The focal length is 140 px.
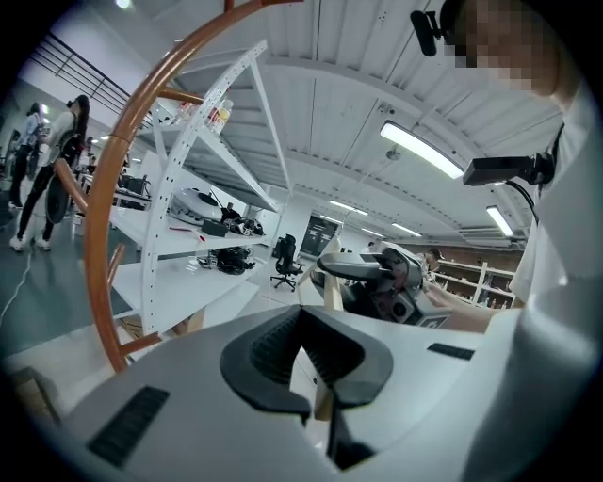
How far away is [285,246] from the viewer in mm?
2751

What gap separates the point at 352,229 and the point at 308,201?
5.594 feet

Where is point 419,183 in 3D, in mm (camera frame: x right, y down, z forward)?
(2182, -1046, 2062)

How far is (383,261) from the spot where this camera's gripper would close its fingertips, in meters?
0.148

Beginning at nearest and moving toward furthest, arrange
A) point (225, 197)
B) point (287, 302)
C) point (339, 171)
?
point (287, 302), point (339, 171), point (225, 197)

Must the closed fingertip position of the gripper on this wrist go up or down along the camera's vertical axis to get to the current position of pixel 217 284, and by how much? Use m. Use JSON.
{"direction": "down", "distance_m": 0.274}

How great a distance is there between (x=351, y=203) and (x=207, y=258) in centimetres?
414.4

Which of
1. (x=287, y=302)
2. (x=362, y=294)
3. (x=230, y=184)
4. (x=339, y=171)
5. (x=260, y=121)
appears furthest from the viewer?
(x=339, y=171)

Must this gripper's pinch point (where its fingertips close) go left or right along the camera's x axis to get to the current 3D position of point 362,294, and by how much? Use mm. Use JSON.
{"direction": "right", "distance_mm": 80}

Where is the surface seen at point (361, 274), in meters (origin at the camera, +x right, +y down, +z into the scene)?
(0.078, 0.044, 0.173)

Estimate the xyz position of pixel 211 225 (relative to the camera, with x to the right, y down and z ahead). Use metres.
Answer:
(-0.505, -0.083, 0.731)

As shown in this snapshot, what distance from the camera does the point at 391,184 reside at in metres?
2.581

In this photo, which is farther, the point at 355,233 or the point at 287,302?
the point at 355,233

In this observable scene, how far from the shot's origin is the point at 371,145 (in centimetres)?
177.4

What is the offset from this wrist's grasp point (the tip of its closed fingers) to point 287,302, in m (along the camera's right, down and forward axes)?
(-0.217, 0.985, 2.127)

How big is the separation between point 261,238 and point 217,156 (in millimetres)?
1036

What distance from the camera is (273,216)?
474.8 cm

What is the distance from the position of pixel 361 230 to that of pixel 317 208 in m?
1.599

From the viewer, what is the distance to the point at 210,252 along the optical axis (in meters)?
1.236

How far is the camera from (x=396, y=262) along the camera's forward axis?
0.187 meters

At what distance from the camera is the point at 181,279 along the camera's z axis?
0.761 m

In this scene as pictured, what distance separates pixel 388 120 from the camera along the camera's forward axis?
3.278ft

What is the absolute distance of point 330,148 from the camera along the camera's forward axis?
221.3cm

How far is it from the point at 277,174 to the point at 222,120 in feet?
4.142

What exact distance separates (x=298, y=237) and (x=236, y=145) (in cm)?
372.2

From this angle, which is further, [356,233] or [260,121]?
[356,233]

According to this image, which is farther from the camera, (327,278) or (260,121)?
(260,121)
